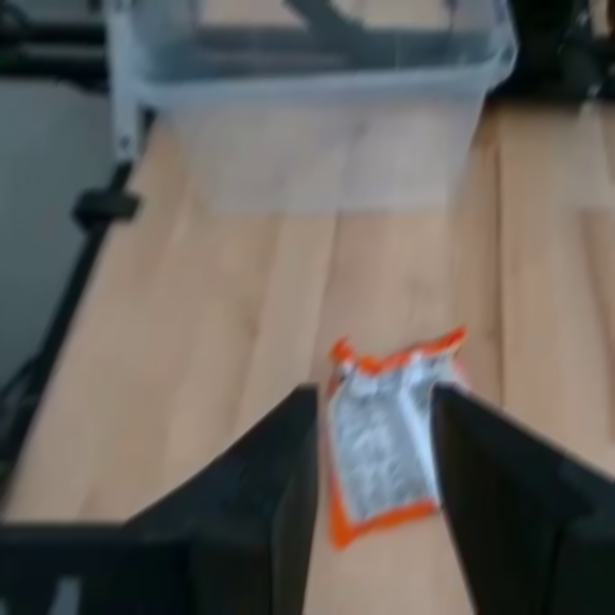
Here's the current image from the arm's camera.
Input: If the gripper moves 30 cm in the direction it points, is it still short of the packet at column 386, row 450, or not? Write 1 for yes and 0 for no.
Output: 0
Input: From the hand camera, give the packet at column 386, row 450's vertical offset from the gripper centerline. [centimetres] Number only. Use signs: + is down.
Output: 14.7
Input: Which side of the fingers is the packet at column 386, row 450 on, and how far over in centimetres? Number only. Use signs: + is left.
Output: -2.5
